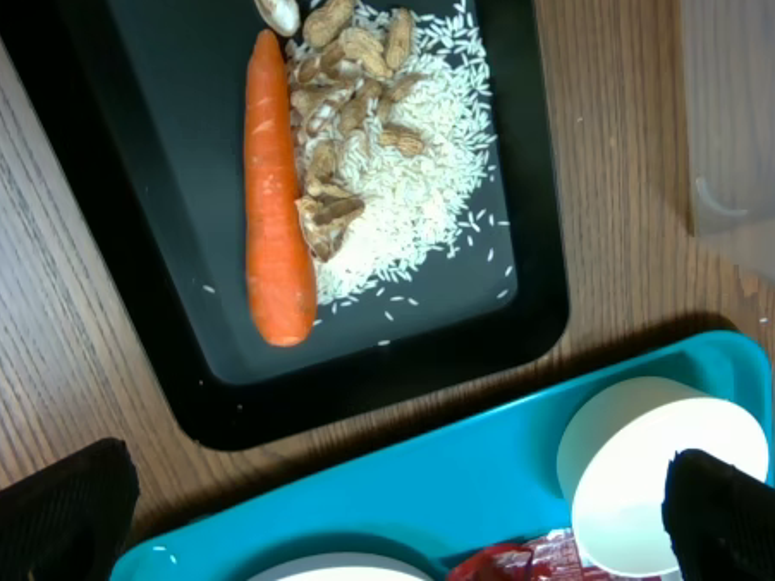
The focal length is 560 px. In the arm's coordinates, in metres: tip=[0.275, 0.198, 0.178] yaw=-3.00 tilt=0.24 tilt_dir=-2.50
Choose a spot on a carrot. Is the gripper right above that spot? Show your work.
Carrot: at (280, 265)
Going straight down, the gripper lands at: (321, 230)
Gap right in the image ≈ -0.017 m
Gap up in the image ≈ -0.015 m
Image right, in the arm's axes = (cos(yaw), sin(yaw)) = (cos(-3.00), sin(-3.00)) = (-0.990, -0.141)
Image up, in the arm's axes = (-sin(yaw), cos(yaw)) = (0.141, -0.990)
Move = gap right * image right + gap up * image up = -0.017 * (-0.990, -0.141) + (-0.015) * (0.141, -0.990) = (0.015, 0.017) m
Goal = tip + move = (0.275, 0.198) + (0.015, 0.017) = (0.290, 0.215) m
Distance to move = sqrt(0.015^2 + 0.017^2) = 0.023 m
Lined up (within 0.02 m)? 0.023 >= 0.02, so no
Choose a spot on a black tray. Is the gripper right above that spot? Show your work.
Black tray: at (128, 33)
Going straight down, the gripper lands at: (321, 230)
Gap right in the image ≈ -0.074 m
Gap up in the image ≈ 0.079 m
Image right, in the arm's axes = (cos(yaw), sin(yaw)) = (cos(-3.00), sin(-3.00)) = (-0.990, -0.141)
Image up, in the arm's axes = (-sin(yaw), cos(yaw)) = (0.141, -0.990)
Move = gap right * image right + gap up * image up = -0.074 * (-0.990, -0.141) + 0.079 * (0.141, -0.990) = (0.084, -0.068) m
Goal = tip + move = (0.275, 0.198) + (0.084, -0.068) = (0.359, 0.130) m
Distance to move = sqrt(0.084^2 + (-0.068)^2) = 0.108 m
Lined up (within 0.02 m)? 0.108 >= 0.02, so no
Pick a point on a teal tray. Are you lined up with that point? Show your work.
Teal tray: at (447, 494)
Going straight down, the gripper lands at: (321, 230)
Gap right in the image ≈ 0.073 m
Gap up in the image ≈ -0.177 m
Image right, in the arm's axes = (cos(yaw), sin(yaw)) = (cos(-3.00), sin(-3.00)) = (-0.990, -0.141)
Image up, in the arm's axes = (-sin(yaw), cos(yaw)) = (0.141, -0.990)
Move = gap right * image right + gap up * image up = 0.073 * (-0.990, -0.141) + (-0.177) * (0.141, -0.990) = (-0.097, 0.165) m
Goal = tip + move = (0.275, 0.198) + (-0.097, 0.165) = (0.178, 0.363) m
Distance to move = sqrt((-0.097)^2 + 0.165^2) = 0.191 m
Lined up (within 0.02 m)? 0.191 >= 0.02, so no
